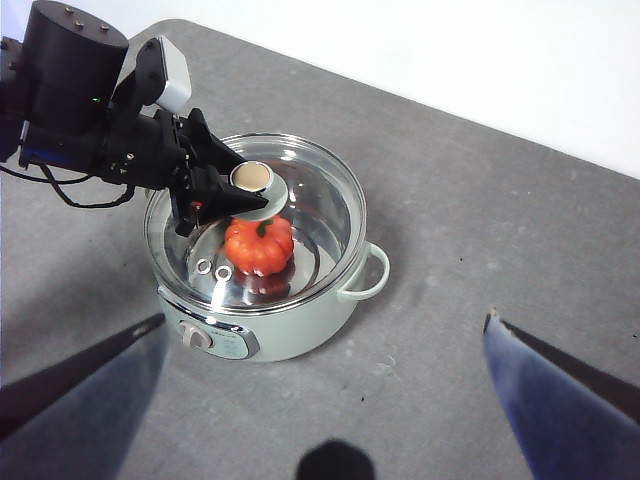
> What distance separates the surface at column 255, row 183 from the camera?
Around 44.4 cm.
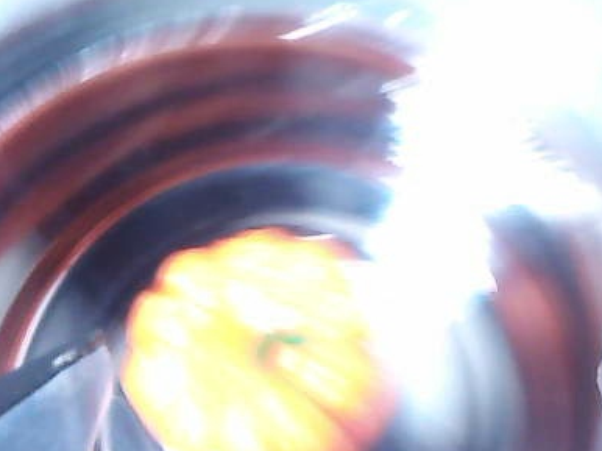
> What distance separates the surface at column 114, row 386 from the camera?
Around 23.7 cm.
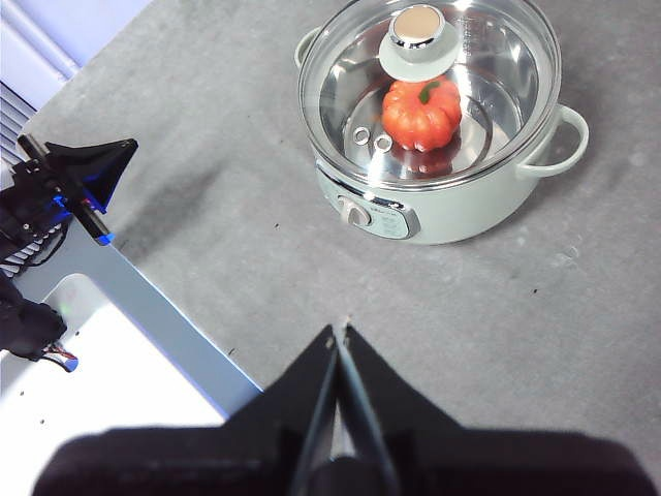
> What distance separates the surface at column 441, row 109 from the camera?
Around 45.9 cm.
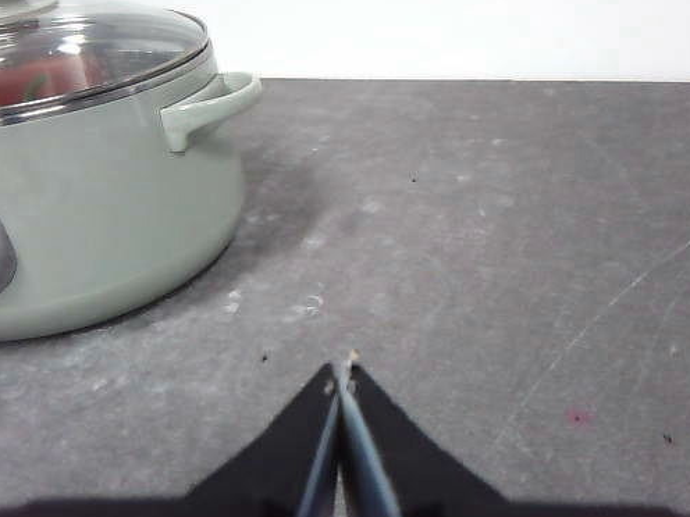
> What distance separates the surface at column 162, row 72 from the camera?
Around 33.7 cm.
